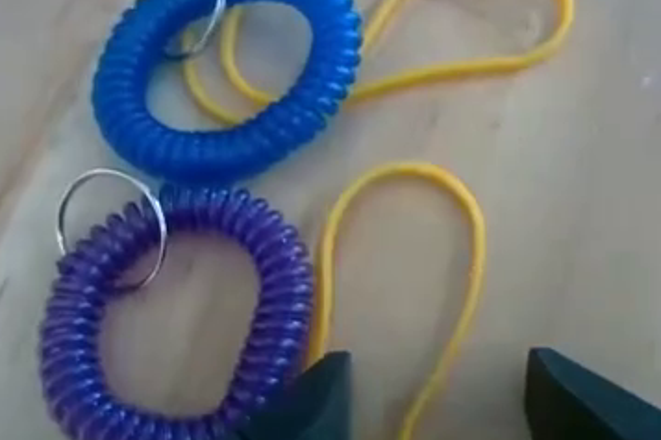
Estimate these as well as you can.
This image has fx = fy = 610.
To get the tool pointing straight at the purple coil located at (x=176, y=331), which way do I go and by how much, in centimetres? No need to be exact. Leave out the unit. Positive means right and up.
Answer: (-5, 1)
camera to the purple coil located at (x=176, y=331) distance pls
I need it in centimetres. No need to be exact. Leave out the unit.
Answer: 10
